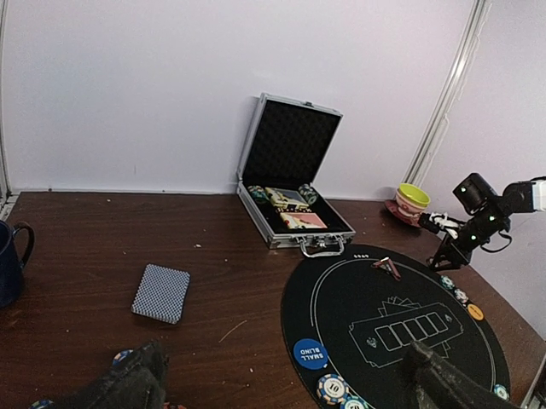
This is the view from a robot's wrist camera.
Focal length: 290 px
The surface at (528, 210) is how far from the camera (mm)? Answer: 381 mm from the camera.
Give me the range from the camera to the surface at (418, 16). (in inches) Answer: The depth is 23.9 in.
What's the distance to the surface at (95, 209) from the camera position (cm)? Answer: Looks like 46.3 cm.
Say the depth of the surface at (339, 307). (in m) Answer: It's about 0.443 m away.
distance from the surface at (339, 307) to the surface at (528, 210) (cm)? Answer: My estimate is 38.7 cm.
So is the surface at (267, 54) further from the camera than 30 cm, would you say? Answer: Yes.
